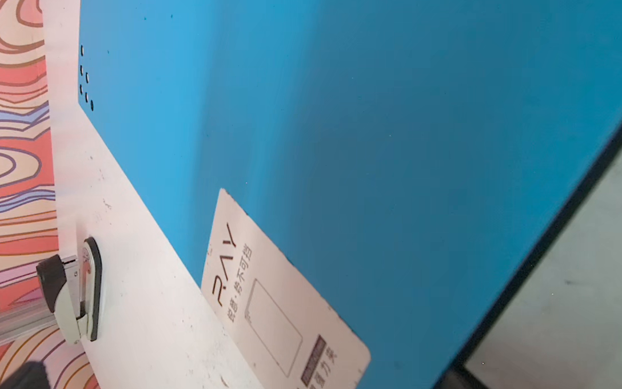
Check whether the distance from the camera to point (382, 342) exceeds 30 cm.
no
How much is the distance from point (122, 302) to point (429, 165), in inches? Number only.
14.4
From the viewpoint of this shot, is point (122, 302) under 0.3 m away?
no
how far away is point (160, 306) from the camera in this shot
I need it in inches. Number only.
11.7
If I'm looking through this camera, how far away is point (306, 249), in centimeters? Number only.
12.5
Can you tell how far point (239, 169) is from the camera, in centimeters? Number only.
14.4
